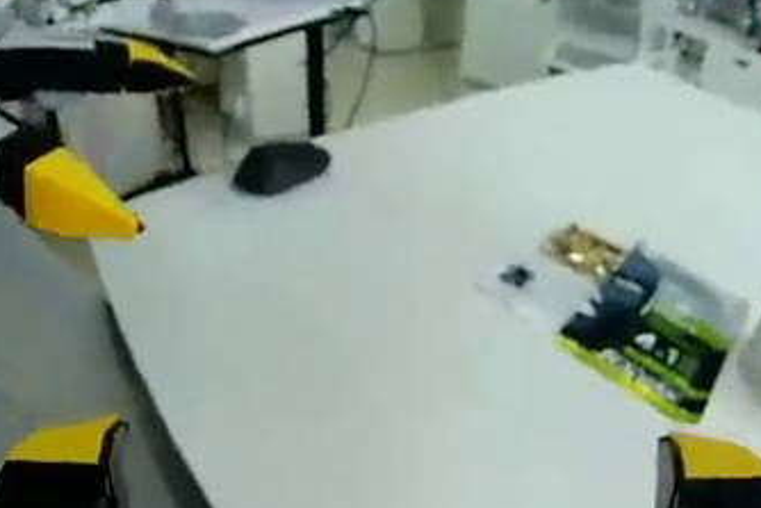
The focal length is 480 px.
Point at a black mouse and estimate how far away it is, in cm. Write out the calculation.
Pixel: (276, 167)
Endpoints: (238, 168), (326, 168)
Apparent size = 326 - 238 = 88 px
Real size ~ 8.8 cm
Distance = focal length * real size / apparent size = 480 * 8.8 / 88 = 48.0 cm
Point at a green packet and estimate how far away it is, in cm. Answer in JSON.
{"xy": [657, 329], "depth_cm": 29.9}
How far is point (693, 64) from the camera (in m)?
1.96
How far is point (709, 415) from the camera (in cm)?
23.6
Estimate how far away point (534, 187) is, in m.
0.47
